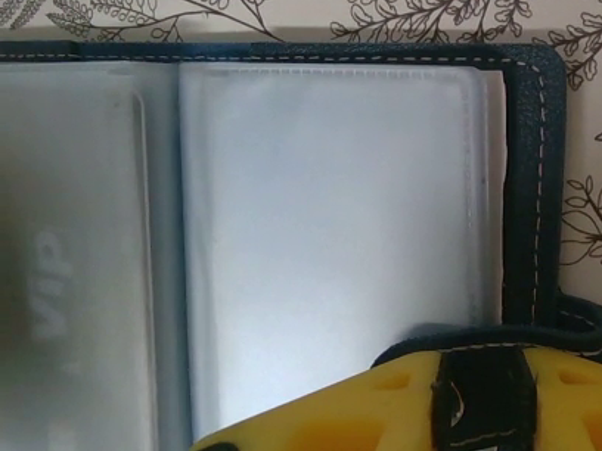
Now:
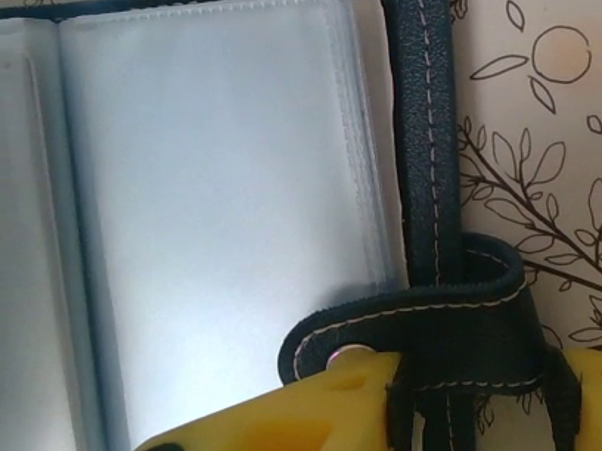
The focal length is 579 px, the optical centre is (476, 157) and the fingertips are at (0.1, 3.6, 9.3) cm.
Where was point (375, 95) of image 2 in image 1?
[492, 164]
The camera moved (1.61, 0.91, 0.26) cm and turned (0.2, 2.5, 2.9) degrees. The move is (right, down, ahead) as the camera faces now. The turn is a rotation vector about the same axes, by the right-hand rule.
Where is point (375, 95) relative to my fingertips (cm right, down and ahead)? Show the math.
In image 1: (492, 164)
Lens distortion: small
With the camera's turn undone = (492, 164) rotated by (-0.2, -2.5, -2.9) degrees = (467, 166)
Shift in x = 467 - 375 = 92 px
Pixels from centre = 467 - 476 = -9 px
Depth = (focal length × move right - pixels from centre × move ahead) / shift = (579 × 1.61 - (-9) × 0.26) / 92 = (932.19 - (-2.34)) / 92 = 934.53 / 92 = 10.2 cm
Right of the camera = (x - centre x) × depth / focal length = (375 - 476) × 10.2 / 579 = -1.8 cm
Down from the camera = (y - centre y) × depth / focal length = (95 - 157) × 10.2 / 579 = -1.1 cm
Offset = (right, down, depth) - fingertips = (-1.8, -1.1, 10.2) - (0.1, 3.6, 9.3) = (-1.9, -4.7, 0.9) cm
Between the fingers? no
